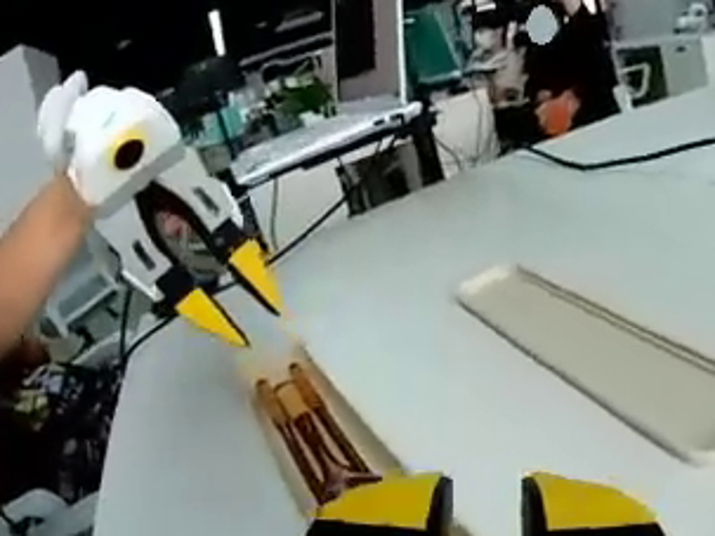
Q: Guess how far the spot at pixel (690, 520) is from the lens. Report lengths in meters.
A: It's about 0.132 m away.
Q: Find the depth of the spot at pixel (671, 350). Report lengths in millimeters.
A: The depth is 217 mm.
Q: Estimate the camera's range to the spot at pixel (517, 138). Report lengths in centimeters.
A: About 220.7 cm from the camera.
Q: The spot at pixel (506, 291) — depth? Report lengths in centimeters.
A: Approximately 34.8 cm.
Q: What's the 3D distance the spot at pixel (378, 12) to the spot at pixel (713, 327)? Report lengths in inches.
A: Somewhere around 24.9 in.
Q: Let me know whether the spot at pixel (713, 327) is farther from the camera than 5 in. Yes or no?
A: yes
